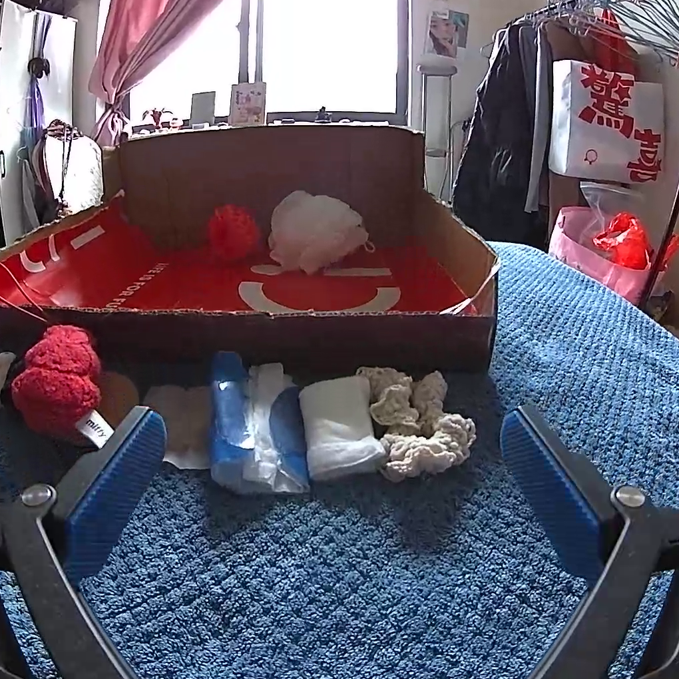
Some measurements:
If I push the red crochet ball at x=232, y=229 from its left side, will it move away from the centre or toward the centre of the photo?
toward the centre

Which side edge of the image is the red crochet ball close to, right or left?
left

